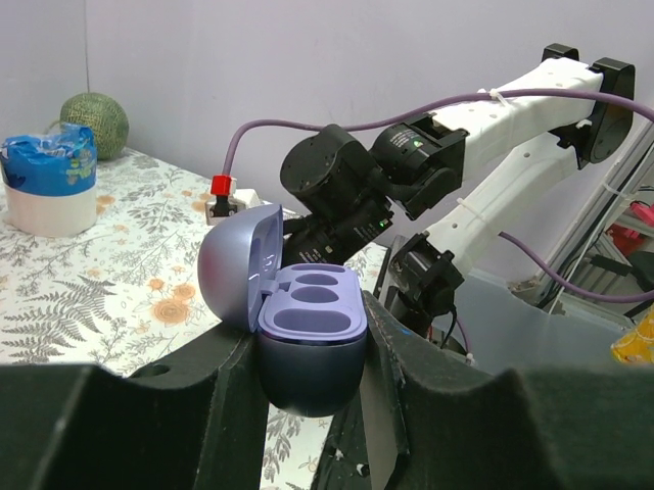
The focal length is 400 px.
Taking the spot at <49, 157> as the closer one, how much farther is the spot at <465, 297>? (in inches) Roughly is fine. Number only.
8

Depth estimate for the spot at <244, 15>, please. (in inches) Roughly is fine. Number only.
28

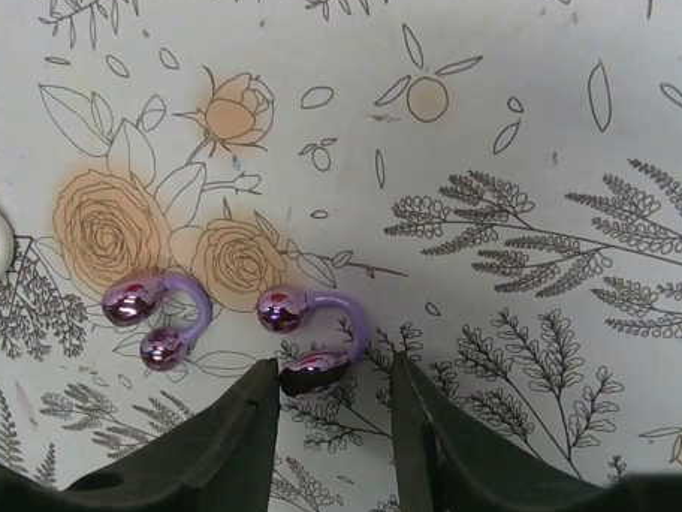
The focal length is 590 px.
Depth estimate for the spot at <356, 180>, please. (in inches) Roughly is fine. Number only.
6

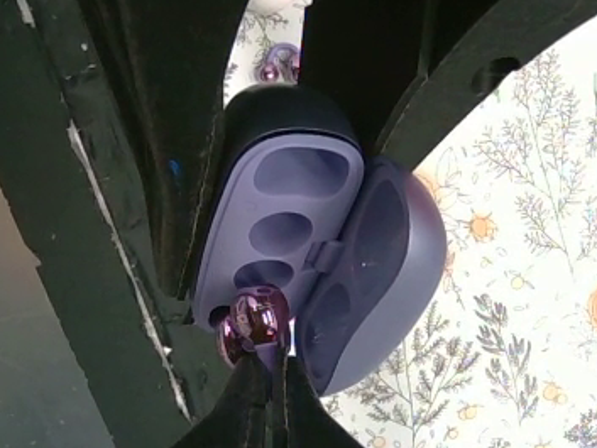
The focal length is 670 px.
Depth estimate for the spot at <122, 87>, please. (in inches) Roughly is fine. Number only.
6

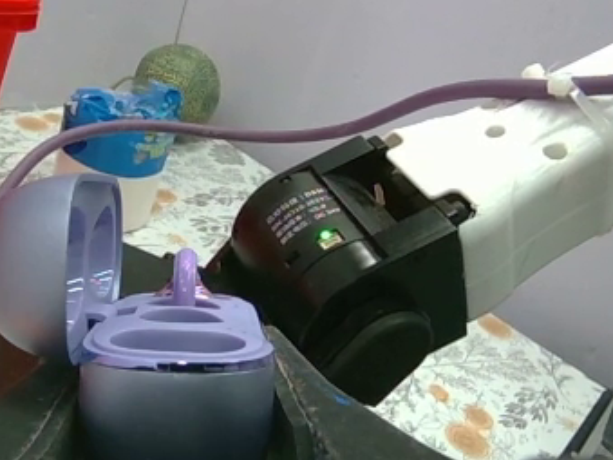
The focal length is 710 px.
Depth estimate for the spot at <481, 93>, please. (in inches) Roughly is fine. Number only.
12

